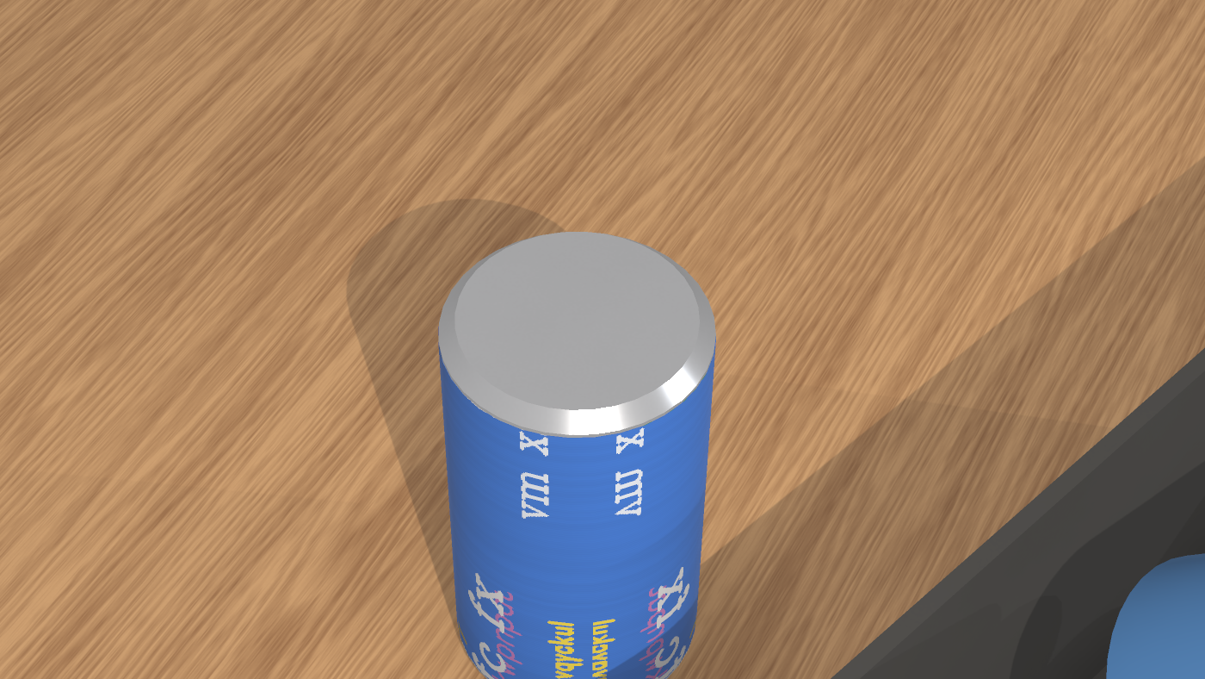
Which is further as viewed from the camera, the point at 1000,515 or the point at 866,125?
the point at 866,125

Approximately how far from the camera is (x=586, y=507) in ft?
1.697

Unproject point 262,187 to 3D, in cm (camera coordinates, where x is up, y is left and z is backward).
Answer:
(5.0, 11.3, -72.4)

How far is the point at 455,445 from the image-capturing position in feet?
1.730

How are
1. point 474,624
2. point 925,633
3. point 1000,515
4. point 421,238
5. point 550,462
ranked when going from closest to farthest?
1. point 925,633
2. point 550,462
3. point 474,624
4. point 1000,515
5. point 421,238

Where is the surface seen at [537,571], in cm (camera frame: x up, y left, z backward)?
(-5.7, 1.6, -53.8)

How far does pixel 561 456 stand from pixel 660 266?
0.056 metres

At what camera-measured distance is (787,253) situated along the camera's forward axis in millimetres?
705

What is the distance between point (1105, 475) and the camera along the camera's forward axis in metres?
0.499

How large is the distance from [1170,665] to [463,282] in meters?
0.188

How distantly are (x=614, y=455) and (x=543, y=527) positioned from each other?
3.2 cm

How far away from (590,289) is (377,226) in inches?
7.97

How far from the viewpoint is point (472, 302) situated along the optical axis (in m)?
0.520

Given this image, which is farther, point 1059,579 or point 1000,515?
point 1000,515

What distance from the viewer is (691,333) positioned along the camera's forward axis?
51.4cm

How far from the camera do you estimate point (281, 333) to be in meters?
0.679

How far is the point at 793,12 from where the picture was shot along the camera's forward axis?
2.587 ft
